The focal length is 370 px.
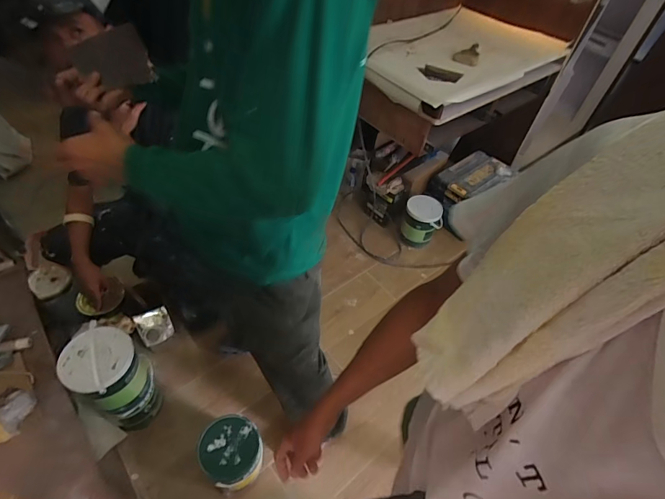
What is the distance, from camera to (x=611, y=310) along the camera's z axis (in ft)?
0.596

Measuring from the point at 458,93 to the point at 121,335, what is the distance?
1.378m

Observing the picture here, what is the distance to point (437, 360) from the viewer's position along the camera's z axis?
0.284 metres

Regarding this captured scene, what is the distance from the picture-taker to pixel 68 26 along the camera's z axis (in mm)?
973

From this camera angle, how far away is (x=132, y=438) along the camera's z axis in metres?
1.192

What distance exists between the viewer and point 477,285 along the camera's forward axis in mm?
283

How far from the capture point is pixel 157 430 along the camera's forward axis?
124.0cm

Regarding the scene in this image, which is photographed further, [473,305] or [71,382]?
[71,382]

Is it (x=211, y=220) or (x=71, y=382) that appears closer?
(x=211, y=220)

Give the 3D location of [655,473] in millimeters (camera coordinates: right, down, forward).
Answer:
(146, 101, 169)

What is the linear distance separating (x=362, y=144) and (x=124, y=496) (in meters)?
1.735

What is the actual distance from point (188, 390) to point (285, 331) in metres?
0.755

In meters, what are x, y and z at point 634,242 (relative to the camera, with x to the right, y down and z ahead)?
(0.148, -0.003, 0.182)

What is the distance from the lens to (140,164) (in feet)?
1.633

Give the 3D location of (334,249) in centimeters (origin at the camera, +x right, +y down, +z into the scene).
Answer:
(1.1, 0.2, 184.2)

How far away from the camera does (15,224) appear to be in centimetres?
177.1

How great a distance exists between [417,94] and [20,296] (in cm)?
146.7

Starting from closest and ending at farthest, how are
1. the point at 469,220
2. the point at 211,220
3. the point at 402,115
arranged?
the point at 469,220, the point at 211,220, the point at 402,115

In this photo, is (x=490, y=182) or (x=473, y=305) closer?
(x=473, y=305)

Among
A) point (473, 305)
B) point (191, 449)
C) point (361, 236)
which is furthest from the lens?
point (361, 236)

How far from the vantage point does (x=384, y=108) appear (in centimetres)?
141.8

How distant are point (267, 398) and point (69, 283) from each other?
83.8cm

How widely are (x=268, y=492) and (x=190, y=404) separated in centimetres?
39.9
